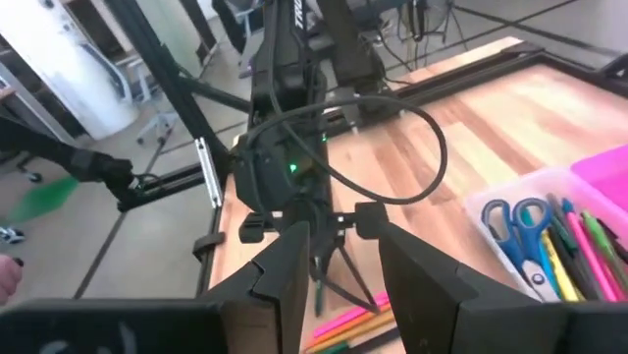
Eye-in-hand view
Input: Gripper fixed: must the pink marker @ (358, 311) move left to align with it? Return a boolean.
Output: true
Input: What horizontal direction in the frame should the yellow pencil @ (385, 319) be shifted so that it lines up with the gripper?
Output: left
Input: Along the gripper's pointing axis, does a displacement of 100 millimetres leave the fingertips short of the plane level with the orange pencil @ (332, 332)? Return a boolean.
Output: true
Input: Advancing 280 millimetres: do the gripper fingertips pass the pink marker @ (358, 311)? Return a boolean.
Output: true
